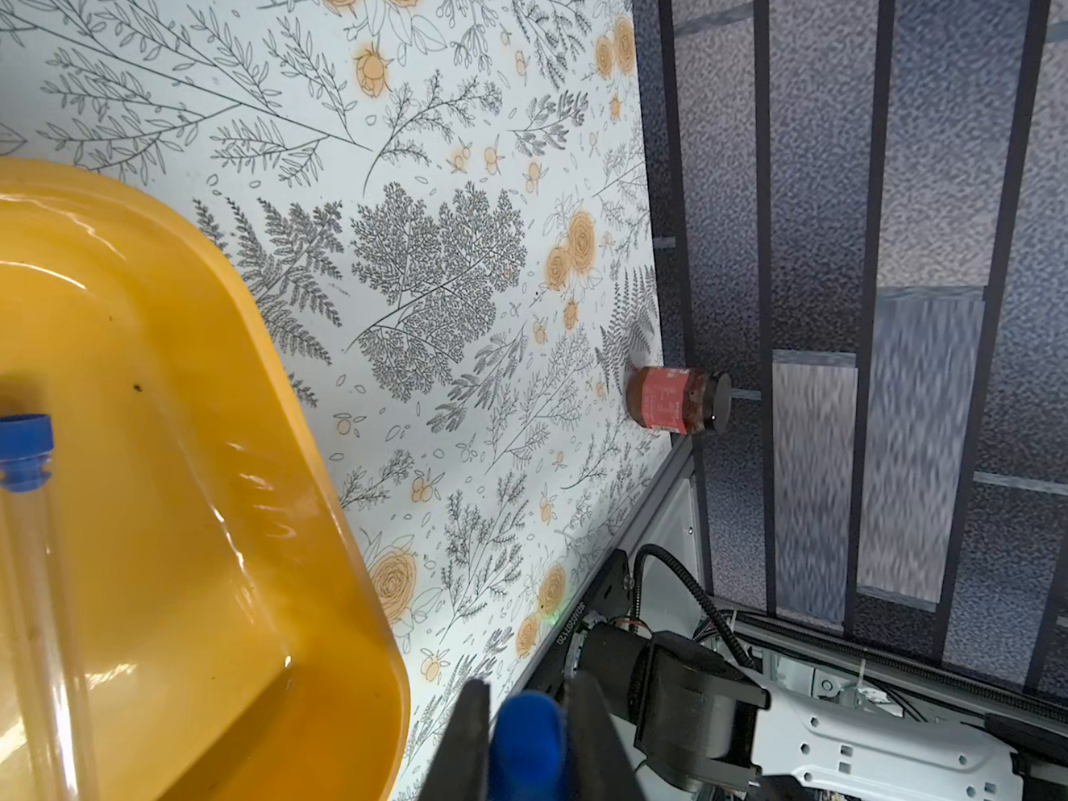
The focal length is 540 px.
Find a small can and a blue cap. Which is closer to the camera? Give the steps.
Small can: pixel (676, 400), depth ≈ 48.8 cm
Blue cap: pixel (525, 782), depth ≈ 8.1 cm
Comparison: 8.1 < 48.8
Closer to the camera: blue cap
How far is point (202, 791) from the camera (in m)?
0.226
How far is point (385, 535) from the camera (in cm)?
29.6
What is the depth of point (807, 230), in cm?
52.0
